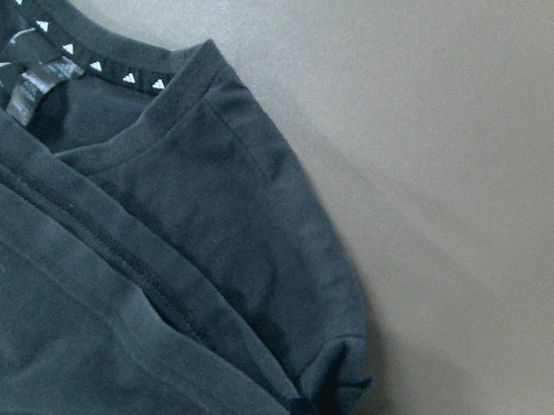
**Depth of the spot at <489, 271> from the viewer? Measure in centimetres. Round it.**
16 centimetres.

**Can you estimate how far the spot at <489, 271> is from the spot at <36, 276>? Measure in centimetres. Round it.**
21 centimetres.

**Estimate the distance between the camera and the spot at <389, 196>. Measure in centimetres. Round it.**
18 centimetres.

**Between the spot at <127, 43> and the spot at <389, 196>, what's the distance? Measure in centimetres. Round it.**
15 centimetres.

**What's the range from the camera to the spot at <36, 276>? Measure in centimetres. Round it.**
19 centimetres.

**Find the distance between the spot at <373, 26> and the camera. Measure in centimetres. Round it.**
19 centimetres.

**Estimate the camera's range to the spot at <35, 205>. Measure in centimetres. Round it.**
20 centimetres.

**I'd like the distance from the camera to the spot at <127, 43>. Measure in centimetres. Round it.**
21 centimetres.

